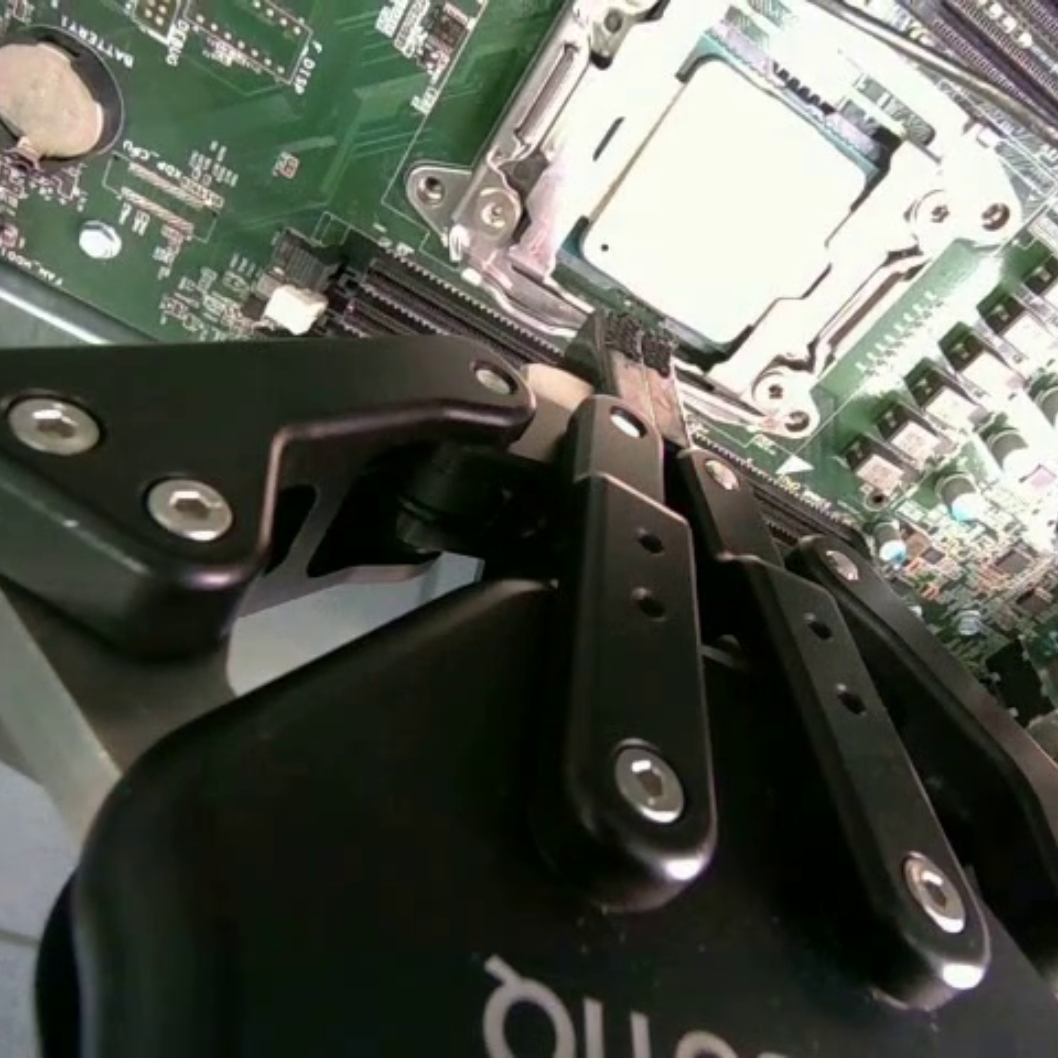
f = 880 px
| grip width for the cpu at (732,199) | 0.043 meters |
